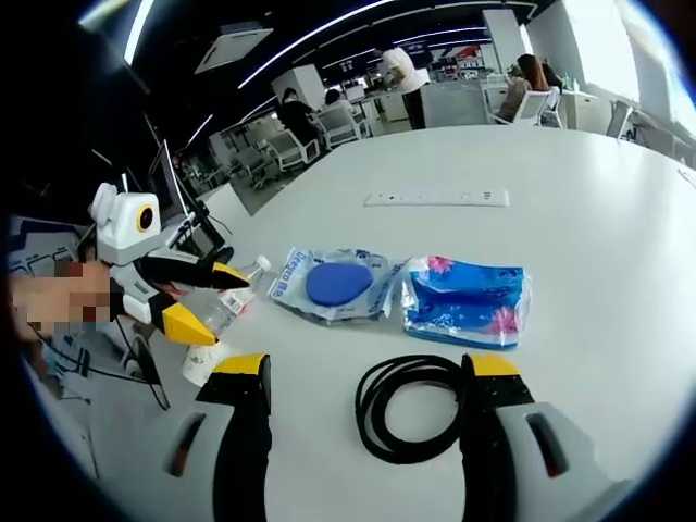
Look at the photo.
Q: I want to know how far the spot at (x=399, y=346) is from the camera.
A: 9.1 inches
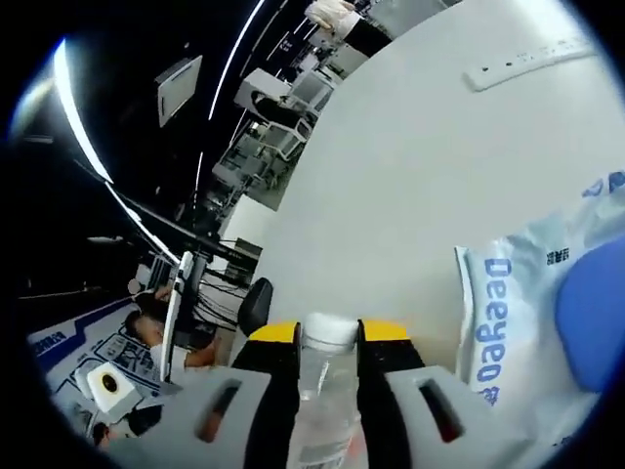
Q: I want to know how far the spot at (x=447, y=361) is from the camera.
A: 3.2 inches
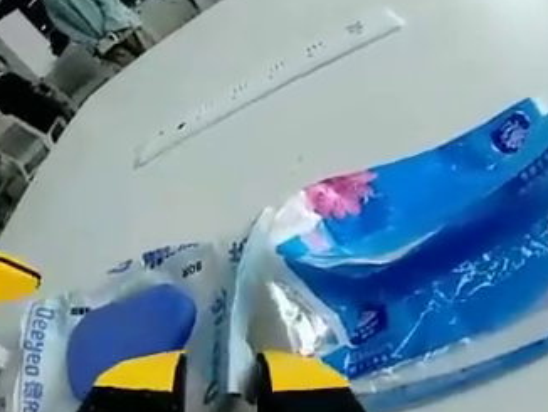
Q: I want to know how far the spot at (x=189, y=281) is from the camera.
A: 7.4 inches
